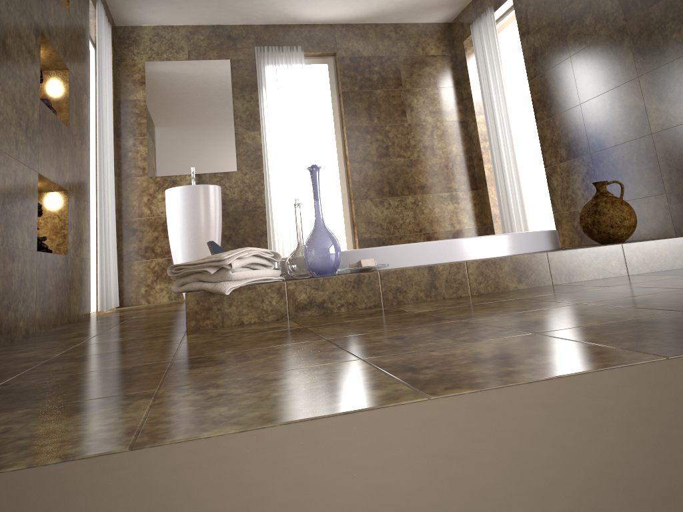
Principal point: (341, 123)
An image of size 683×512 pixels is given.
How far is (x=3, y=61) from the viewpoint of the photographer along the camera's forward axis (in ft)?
7.44

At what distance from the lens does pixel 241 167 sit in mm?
5242

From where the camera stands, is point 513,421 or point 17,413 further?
point 17,413

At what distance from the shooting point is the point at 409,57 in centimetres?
589

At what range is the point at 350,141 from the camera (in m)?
5.52

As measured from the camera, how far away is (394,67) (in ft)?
19.1

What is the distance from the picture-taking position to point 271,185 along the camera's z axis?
5.25m

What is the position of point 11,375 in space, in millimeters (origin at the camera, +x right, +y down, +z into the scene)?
(-727, 556, 1271)

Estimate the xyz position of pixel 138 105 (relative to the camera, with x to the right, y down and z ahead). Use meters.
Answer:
(-1.83, -0.16, 5.19)

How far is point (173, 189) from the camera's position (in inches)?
185

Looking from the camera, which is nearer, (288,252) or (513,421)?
(513,421)

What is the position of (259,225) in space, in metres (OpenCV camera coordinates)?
(-0.73, 0.91, 5.15)

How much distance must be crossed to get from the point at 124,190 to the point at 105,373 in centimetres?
408

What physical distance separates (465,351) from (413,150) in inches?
185

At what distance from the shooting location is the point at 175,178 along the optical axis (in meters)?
5.10

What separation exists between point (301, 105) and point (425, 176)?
138cm

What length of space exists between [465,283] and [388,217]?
10.9 ft

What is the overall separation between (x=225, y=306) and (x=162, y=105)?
11.9 ft

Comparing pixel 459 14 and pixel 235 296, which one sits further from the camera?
pixel 459 14

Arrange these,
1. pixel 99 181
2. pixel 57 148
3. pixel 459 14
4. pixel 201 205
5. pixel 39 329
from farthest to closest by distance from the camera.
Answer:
pixel 459 14
pixel 201 205
pixel 99 181
pixel 57 148
pixel 39 329

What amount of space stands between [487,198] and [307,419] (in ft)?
16.6

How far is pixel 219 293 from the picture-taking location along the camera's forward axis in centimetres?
188

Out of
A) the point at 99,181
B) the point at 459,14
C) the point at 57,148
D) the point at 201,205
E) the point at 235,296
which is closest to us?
the point at 235,296
